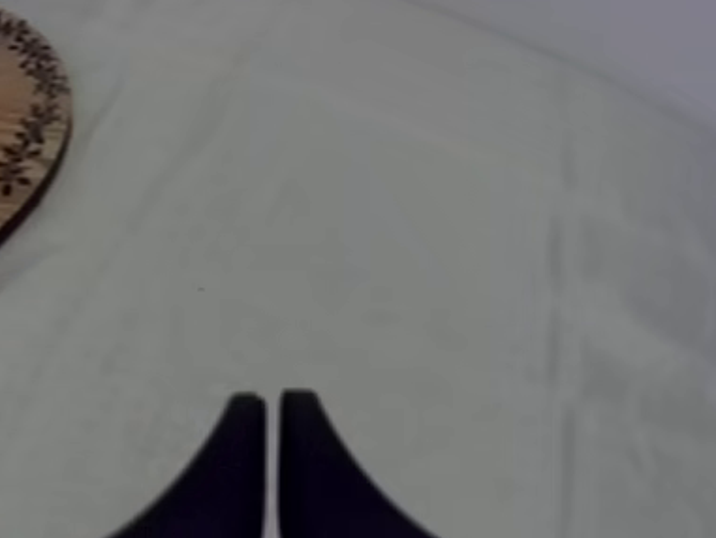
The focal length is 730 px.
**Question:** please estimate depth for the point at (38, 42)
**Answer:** 43.1 centimeters

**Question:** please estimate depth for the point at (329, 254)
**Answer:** 37.7 centimeters

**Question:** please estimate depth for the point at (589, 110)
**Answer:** 55.9 centimeters

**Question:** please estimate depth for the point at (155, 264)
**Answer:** 34.3 centimeters

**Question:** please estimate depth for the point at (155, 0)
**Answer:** 50.9 centimeters

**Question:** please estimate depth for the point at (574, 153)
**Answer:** 50.9 centimeters

